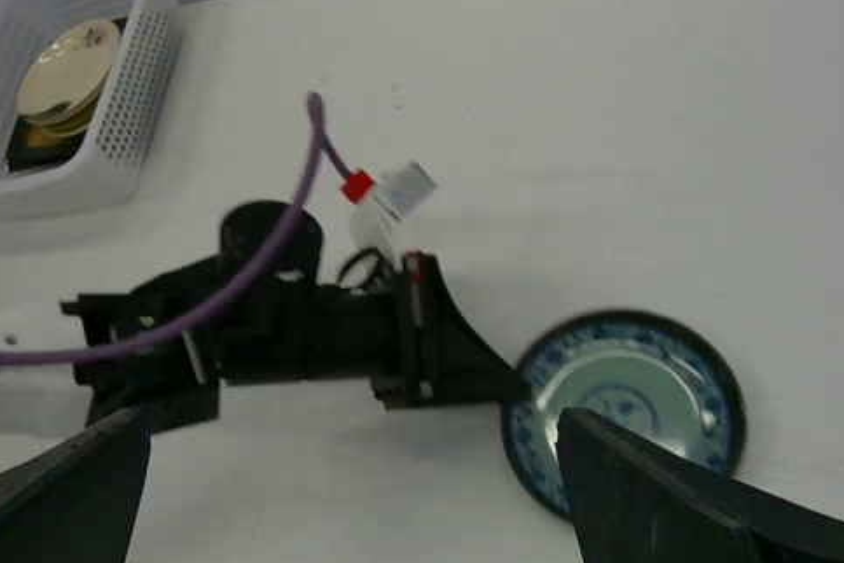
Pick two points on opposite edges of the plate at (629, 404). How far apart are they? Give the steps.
Physical size ≈ 14.7 cm
Opposite edges: (502, 434), (730, 374)
Size in the image = √((730 − 502)² + (434 − 374)²) = 236 px
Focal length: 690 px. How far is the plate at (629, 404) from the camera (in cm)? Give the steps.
Distance = focal length × physical size / size in the image = 690 × 14.7 / 236 = 43.0 cm
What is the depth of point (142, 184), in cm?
76.6
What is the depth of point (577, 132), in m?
0.570
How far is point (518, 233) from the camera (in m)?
0.553
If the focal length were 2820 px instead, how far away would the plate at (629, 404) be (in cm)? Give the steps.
Distance = focal length × physical size / size in the image = 2820 × 14.7 / 236 = 175.7 cm
